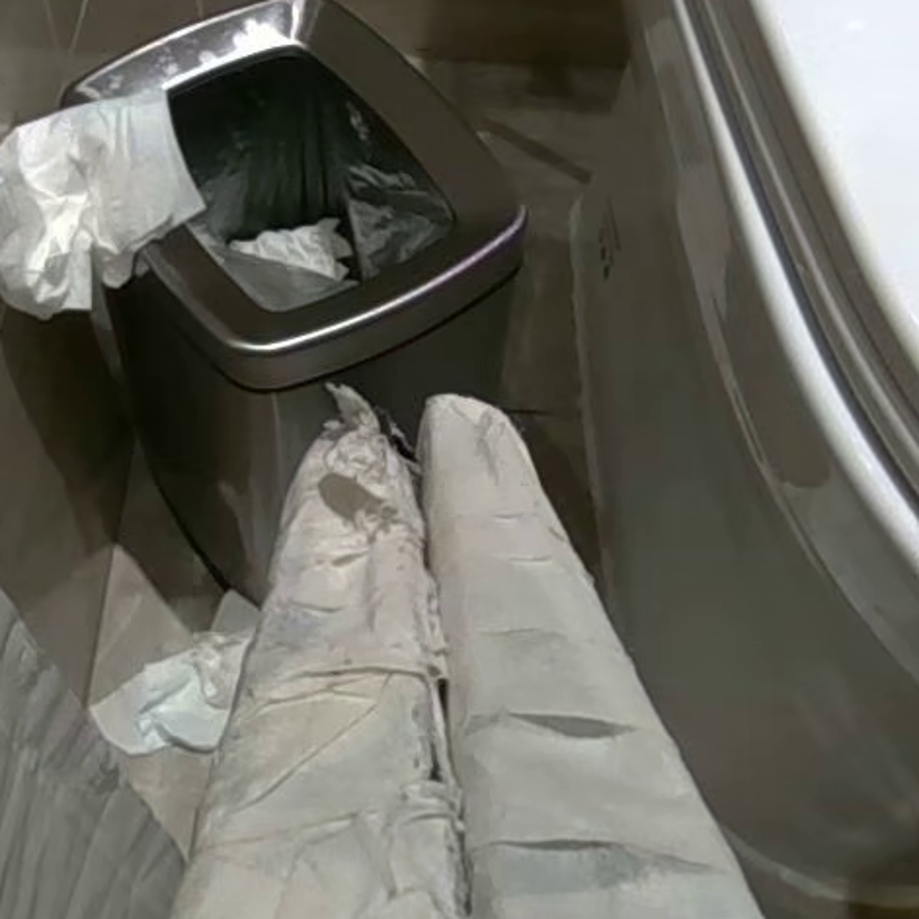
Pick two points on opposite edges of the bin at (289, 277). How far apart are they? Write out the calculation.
True size ≈ 22.0 cm
Edge pixels: (115, 365), (501, 172)
Size in pixels = sqrt((501 - 115)^2 + (365 - 172)^2) = 432 px
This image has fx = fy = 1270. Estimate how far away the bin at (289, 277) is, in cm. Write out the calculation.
Depth = focal length * true size / size in pixels = 1270 * 22.0 / 432 = 64.7 cm
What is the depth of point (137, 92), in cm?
64.4
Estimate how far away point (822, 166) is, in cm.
39.4
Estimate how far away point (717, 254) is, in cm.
45.0
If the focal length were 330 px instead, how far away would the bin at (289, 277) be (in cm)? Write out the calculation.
Depth = focal length * true size / size in pixels = 330 * 22.0 / 432 = 16.8 cm
